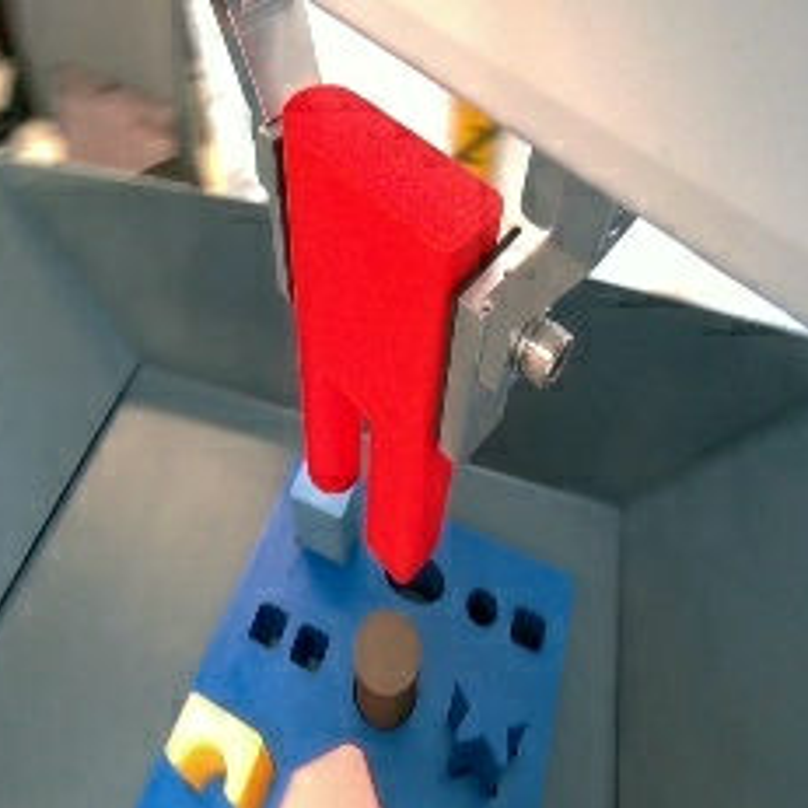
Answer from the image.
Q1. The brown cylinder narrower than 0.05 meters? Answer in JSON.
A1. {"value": true}

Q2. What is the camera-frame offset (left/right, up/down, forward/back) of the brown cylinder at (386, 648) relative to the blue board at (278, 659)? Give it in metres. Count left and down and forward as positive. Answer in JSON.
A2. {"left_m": -0.072, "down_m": -0.019, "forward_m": -0.050}

